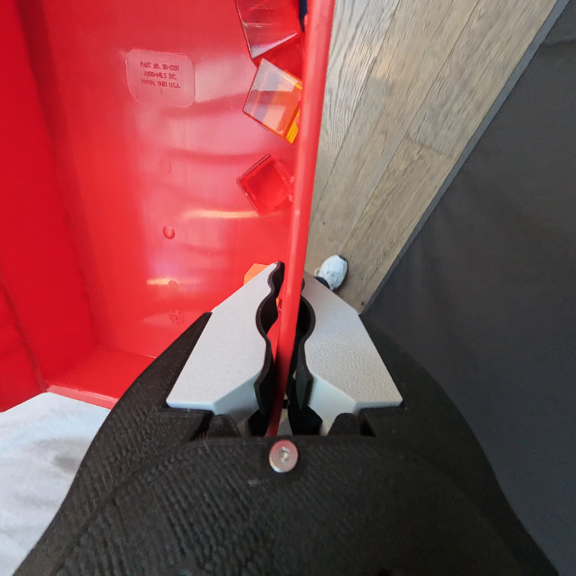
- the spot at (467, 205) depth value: 56.4 centimetres
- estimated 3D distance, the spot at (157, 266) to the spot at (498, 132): 75.1 centimetres
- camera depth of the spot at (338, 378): 7.0 centimetres
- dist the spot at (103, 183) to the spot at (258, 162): 12.2 centimetres
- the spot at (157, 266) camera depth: 19.9 centimetres
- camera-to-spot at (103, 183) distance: 18.1 centimetres
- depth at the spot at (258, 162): 15.2 centimetres
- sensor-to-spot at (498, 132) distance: 54.3 centimetres
